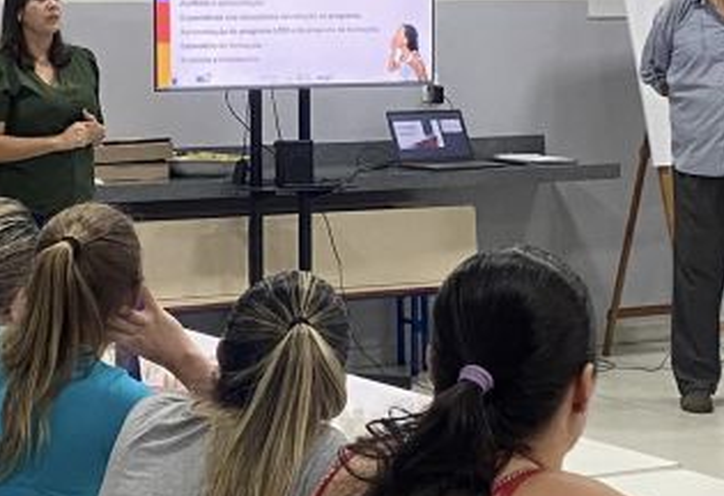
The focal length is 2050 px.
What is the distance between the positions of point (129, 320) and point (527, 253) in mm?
949

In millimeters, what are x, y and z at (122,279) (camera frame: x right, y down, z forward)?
(-340, 44, 2906)

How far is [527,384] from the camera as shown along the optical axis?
2147 millimetres

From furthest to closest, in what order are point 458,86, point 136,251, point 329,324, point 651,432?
point 458,86
point 651,432
point 136,251
point 329,324

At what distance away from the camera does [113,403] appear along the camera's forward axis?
283 cm

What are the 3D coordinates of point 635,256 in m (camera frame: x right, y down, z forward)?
(1.18, 0.03, 8.88)

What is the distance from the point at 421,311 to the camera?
823 cm

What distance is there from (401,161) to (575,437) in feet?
19.1

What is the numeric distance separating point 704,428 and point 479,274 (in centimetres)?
506

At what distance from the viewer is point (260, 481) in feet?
7.86

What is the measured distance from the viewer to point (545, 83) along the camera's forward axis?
8630 mm

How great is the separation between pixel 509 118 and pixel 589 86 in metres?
0.43

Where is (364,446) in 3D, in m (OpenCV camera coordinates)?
(0.00, 0.22, 2.26)

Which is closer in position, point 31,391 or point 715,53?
point 31,391

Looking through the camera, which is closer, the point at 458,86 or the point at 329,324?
the point at 329,324

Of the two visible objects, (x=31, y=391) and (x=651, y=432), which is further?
(x=651, y=432)

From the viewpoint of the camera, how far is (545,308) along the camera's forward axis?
2.14m

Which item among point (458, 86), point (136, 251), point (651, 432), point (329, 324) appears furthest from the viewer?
point (458, 86)

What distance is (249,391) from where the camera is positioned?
8.04 feet

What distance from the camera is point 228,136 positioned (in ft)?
26.4

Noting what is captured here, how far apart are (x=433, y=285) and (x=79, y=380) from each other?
525 cm

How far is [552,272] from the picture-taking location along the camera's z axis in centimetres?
218

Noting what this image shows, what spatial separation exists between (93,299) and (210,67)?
4532 millimetres
